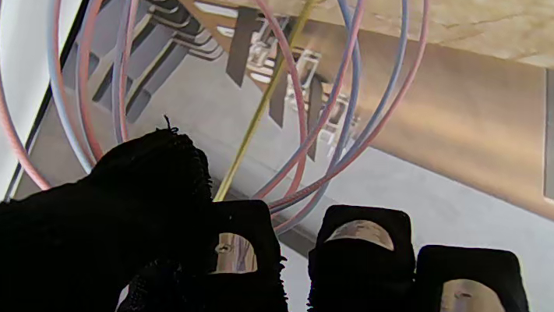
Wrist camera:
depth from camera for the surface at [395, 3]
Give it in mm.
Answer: Approximately 460 millimetres.
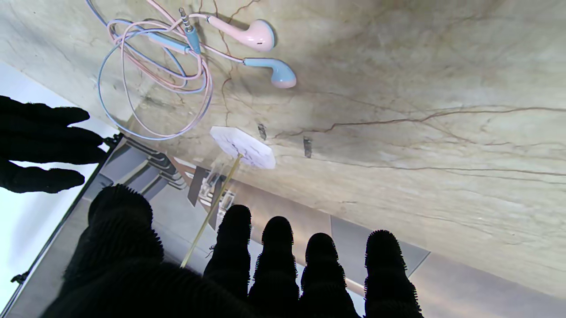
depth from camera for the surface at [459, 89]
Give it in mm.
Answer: Approximately 112 millimetres.
